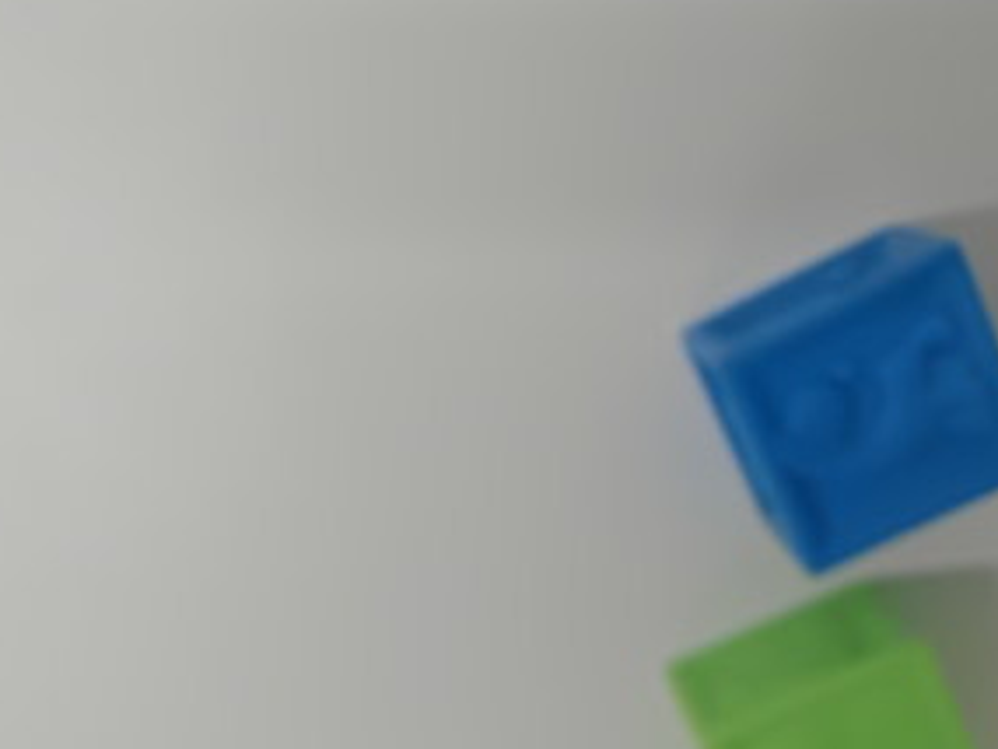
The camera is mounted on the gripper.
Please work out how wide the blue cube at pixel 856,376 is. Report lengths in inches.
2.2
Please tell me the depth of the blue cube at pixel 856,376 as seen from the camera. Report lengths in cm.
37.8
